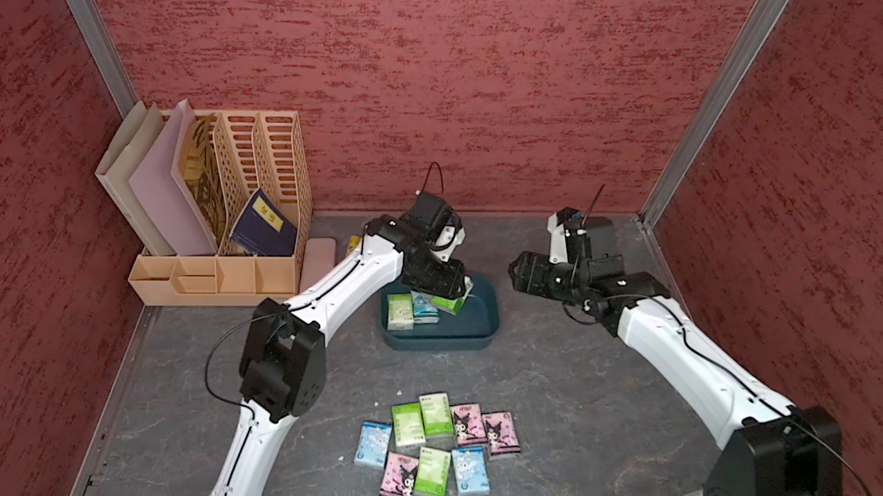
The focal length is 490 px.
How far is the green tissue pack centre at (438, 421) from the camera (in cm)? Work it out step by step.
Actual size ≈ 9.7 cm
Opposite edges: (433, 393), (442, 449)
Size in the image = sqrt((442 - 433)^2 + (449 - 393)^2) = 57 px
Distance = focal length * actual size / size in the image = 490 * 9.7 / 57 = 83.4 cm
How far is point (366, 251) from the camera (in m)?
0.67
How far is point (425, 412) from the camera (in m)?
0.89
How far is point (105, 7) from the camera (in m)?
0.88
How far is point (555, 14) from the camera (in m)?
0.88
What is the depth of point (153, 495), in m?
0.82
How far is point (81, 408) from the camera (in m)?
0.89
